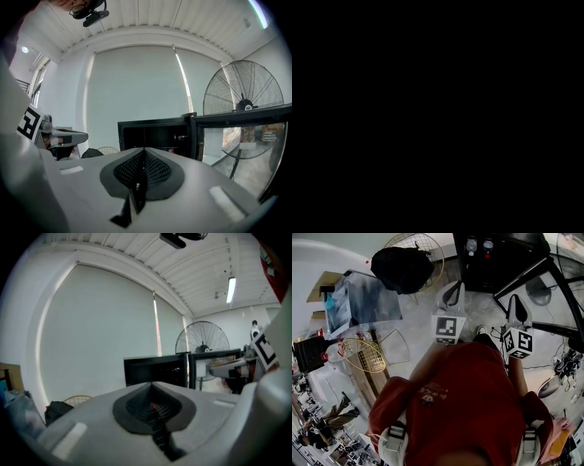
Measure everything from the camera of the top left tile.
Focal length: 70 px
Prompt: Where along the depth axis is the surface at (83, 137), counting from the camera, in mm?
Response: 154 mm

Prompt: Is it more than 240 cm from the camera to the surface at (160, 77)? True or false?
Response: false

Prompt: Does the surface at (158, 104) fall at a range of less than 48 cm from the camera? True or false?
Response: false

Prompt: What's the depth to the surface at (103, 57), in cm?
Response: 104.9 cm

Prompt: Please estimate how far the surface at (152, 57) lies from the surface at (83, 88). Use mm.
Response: 1355 mm

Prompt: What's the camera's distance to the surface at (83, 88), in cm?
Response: 94.0 cm

